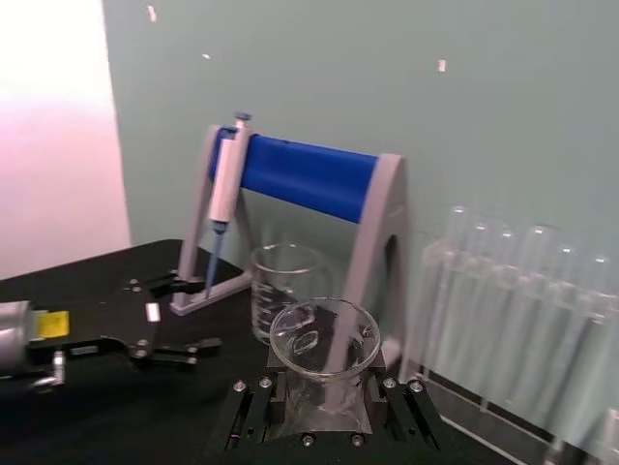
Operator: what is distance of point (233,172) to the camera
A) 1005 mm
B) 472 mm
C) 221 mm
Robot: B) 472 mm
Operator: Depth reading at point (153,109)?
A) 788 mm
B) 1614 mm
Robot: A) 788 mm
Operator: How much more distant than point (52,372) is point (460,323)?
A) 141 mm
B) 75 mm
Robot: A) 141 mm
